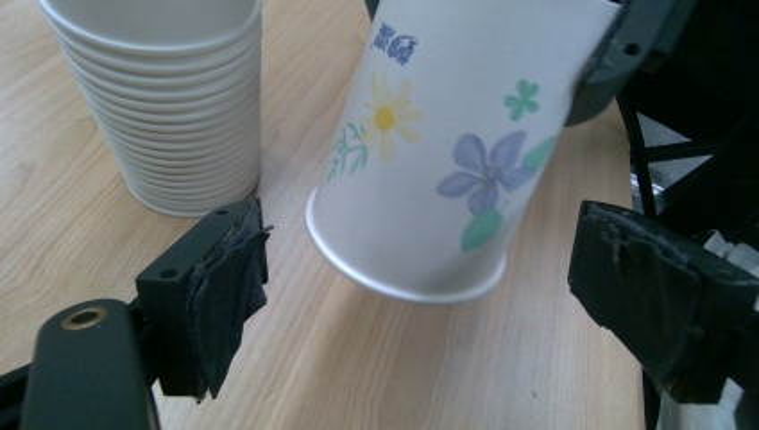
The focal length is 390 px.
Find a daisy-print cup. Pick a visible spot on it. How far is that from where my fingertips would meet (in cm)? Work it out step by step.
Where the fingertips would meet: pixel (414, 222), depth ~ 11.2 cm
Daisy-print cup: pixel (469, 68), depth ~ 8.7 cm
Forward = object depth - fingertip depth = 8.7 - 11.2 = -2.5 cm
Right of the fingertips ~ 1.0 cm
Down from the fingertips ~ -3.5 cm
Distance = sqrt(forward**2 + right**2 + down**2) = sqrt((-2.5)**2 + 1.0**2 + (-3.5)**2) = 4.4 cm
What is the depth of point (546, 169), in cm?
29.4
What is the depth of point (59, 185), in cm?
19.8
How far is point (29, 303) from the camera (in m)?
0.166
